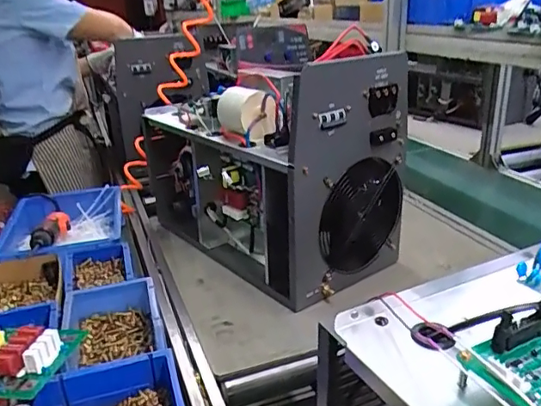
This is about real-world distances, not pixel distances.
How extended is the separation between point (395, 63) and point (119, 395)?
1.968 feet

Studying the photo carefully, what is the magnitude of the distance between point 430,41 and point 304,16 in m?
0.566

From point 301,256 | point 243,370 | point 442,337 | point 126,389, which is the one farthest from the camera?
point 301,256

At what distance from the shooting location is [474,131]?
1.919 m

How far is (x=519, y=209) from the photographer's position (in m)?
1.277

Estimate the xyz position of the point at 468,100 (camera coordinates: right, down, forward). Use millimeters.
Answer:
(734, -382, 1887)

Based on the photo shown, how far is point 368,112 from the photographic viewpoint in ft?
2.547

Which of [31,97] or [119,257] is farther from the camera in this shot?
[31,97]

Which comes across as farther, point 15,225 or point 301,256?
point 15,225

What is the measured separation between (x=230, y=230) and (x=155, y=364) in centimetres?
46.9

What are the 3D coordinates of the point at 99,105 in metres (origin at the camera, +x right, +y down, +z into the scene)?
(-0.576, -0.328, 1.711)

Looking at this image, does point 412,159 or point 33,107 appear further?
point 412,159

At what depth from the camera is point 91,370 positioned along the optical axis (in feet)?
1.838

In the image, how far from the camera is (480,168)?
1438 mm

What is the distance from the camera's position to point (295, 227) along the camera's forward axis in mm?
775

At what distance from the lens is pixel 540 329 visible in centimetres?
32.0

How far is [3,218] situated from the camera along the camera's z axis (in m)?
1.023

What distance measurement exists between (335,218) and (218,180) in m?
0.241

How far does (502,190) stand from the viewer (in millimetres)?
1333

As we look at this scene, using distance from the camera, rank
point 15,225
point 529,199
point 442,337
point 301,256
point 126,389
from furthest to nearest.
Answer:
1. point 529,199
2. point 15,225
3. point 301,256
4. point 126,389
5. point 442,337

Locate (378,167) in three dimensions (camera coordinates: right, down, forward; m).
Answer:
(0.176, -0.058, 0.833)

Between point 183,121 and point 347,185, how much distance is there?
394 millimetres

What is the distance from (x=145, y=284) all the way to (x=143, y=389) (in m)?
0.179
